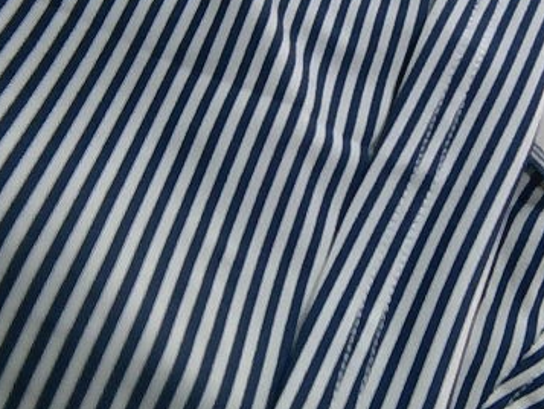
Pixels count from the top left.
Prompt: Say the depth of the spot at (374, 206).
Response: 20.6 cm

Prompt: At what distance from the camera does the spot at (415, 29) appear?
Response: 22.6 cm

Prompt: Camera distance of the spot at (441, 333)?
Response: 19.1 cm

Prompt: The spot at (514, 75) further away than the spot at (136, 396)?
Response: yep

